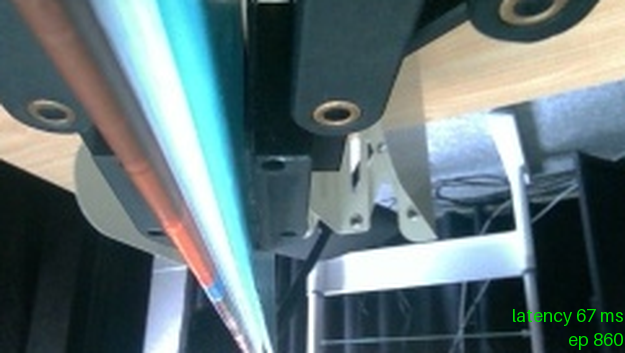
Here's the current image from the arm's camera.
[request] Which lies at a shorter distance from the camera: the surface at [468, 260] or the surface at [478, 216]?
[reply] the surface at [468, 260]
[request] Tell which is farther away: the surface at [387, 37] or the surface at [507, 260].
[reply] the surface at [507, 260]
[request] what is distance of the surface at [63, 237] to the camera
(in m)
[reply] 1.61 metres
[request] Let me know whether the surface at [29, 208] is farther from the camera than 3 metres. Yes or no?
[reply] no
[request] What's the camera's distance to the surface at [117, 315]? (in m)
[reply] 1.54 metres
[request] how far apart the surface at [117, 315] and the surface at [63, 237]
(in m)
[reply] 0.29 metres
